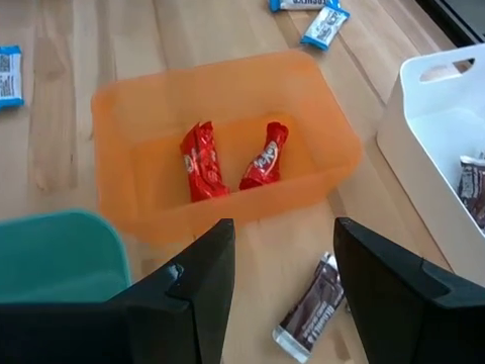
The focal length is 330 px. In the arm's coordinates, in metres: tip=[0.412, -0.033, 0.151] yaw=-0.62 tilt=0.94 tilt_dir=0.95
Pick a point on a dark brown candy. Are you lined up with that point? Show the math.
Dark brown candy: pixel (309, 307)
Where the gripper would land if it went straight down: (275, 320)
Error right in the image ≈ 0.024 m
Error up in the image ≈ 0.006 m
Image right, in the arm's axes = (cos(yaw), sin(yaw)) = (cos(-0.62), sin(-0.62)) = (0.814, -0.581)
Image up, in the arm's axes = (-sin(yaw), cos(yaw)) = (0.581, 0.814)
Move = error right × image right + error up × image up = 0.024 × (0.814, -0.581) + 0.006 × (0.581, 0.814) = (0.023, -0.009) m
Target = tip + move = (0.412, -0.033) + (0.023, -0.009) = (0.435, -0.042) m
Distance to move = √(0.023² + (-0.009)²) = 0.025 m
Lined up (within 0.02 m)? 0.025 ≥ 0.02, so no
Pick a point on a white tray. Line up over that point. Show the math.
White tray: pixel (425, 112)
Where the gripper would land if it went straight down: (275, 320)
Error right in the image ≈ 0.157 m
Error up in the image ≈ 0.197 m
Image right, in the arm's axes = (cos(yaw), sin(yaw)) = (cos(-0.62), sin(-0.62)) = (0.814, -0.581)
Image up, in the arm's axes = (-sin(yaw), cos(yaw)) = (0.581, 0.814)
Move = error right × image right + error up × image up = 0.157 × (0.814, -0.581) + 0.197 × (0.581, 0.814) = (0.242, 0.069) m
Target = tip + move = (0.412, -0.033) + (0.242, 0.069) = (0.654, 0.036) m
Distance to move = √(0.242² + 0.069²) = 0.252 m
Lined up before moving (within 0.02 m)? 0.252 ≥ 0.02, so no
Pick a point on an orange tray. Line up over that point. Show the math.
Orange tray: pixel (123, 101)
Where the gripper would land if it went straight down: (275, 320)
Error right in the image ≈ -0.125 m
Error up in the image ≈ 0.156 m
Image right, in the arm's axes = (cos(yaw), sin(yaw)) = (cos(-0.62), sin(-0.62)) = (0.814, -0.581)
Image up, in the arm's axes = (-sin(yaw), cos(yaw)) = (0.581, 0.814)
Move = error right × image right + error up × image up = -0.125 × (0.814, -0.581) + 0.156 × (0.581, 0.814) = (-0.011, 0.200) m
Target = tip + move = (0.412, -0.033) + (-0.011, 0.200) = (0.401, 0.167) m
Distance to move = √((-0.011)² + 0.200²) = 0.200 m
Lined up before moving (within 0.02 m)? 0.200 ≥ 0.02, so no
